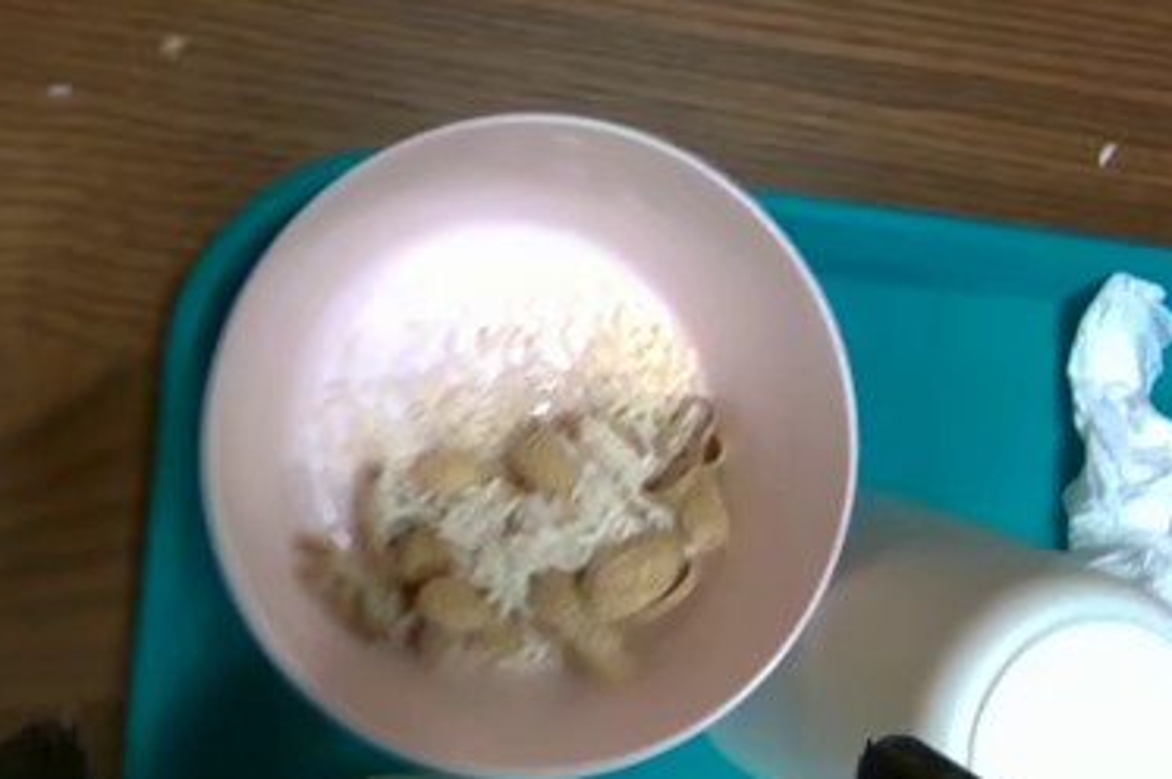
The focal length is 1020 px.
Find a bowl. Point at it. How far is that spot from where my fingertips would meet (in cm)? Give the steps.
Where the fingertips would meet: at (469, 775), depth ≈ 9.5 cm
Bowl: at (513, 193), depth ≈ 19.7 cm
Forward = object depth - fingertip depth = 19.7 - 9.5 = 10.2 cm
Right of the fingertips ≈ 0.8 cm
Down from the fingertips ≈ -7.6 cm
Distance = √(forward² + right² + down²) = √(10.2² + 0.8² + (-7.6)²) = 12.7 cm
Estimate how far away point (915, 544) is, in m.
0.188
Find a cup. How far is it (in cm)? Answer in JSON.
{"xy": [988, 648], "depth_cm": 15.8}
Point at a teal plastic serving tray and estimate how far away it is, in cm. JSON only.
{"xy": [959, 296], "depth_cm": 24.5}
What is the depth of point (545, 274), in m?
0.210
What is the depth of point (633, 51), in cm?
23.7
